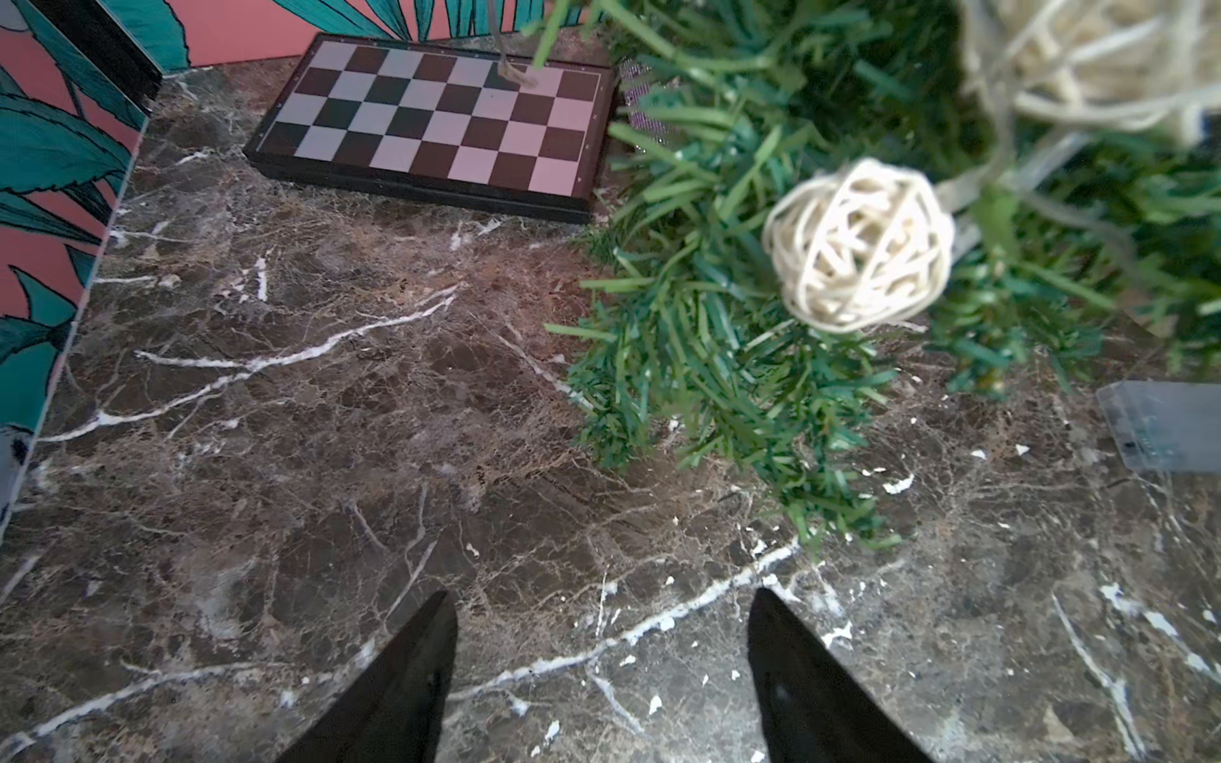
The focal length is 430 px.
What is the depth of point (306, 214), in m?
0.35
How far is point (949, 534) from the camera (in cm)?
25.4
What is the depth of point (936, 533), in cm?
25.4
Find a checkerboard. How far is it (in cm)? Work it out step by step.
Pixel: (392, 117)
Edges: (276, 102), (600, 146)
Size in the image = √((600 - 276)² + (146 - 102)²) = 327 px
Physical size ≈ 27.6 cm
Depth = focal length × physical size / size in the image = 430 × 27.6 / 327 = 36.3 cm
